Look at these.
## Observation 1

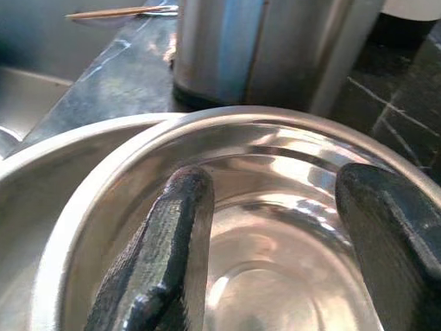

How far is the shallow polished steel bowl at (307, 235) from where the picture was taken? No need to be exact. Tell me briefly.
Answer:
15 cm, roughly.
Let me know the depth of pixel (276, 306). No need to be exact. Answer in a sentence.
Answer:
It's roughly 14 cm from the lens.
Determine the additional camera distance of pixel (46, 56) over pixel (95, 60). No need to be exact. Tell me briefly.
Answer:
28 cm more distance.
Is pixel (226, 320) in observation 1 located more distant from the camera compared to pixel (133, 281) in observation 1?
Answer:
Yes.
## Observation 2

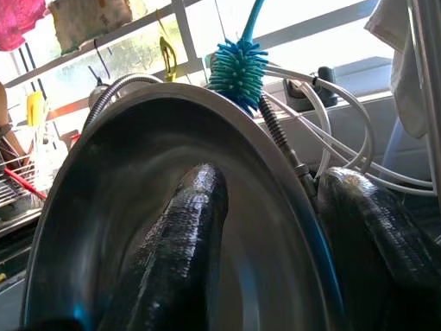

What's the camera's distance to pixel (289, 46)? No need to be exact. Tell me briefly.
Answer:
53 cm, roughly.
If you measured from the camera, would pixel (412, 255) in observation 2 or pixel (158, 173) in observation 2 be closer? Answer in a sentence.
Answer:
Pixel (412, 255) in observation 2 is nearer.
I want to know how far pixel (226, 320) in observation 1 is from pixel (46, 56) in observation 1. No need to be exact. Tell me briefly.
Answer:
Roughly 51 cm.
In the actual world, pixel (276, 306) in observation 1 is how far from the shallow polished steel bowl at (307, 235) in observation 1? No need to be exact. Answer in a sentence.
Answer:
It comes to 3 cm.
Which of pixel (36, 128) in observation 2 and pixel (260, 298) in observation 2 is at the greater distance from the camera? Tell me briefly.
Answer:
Looks like pixel (36, 128) in observation 2.
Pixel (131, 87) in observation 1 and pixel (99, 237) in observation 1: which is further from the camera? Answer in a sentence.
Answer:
The farther one is pixel (131, 87) in observation 1.
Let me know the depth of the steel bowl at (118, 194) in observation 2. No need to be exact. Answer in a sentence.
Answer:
It's 21 cm away.
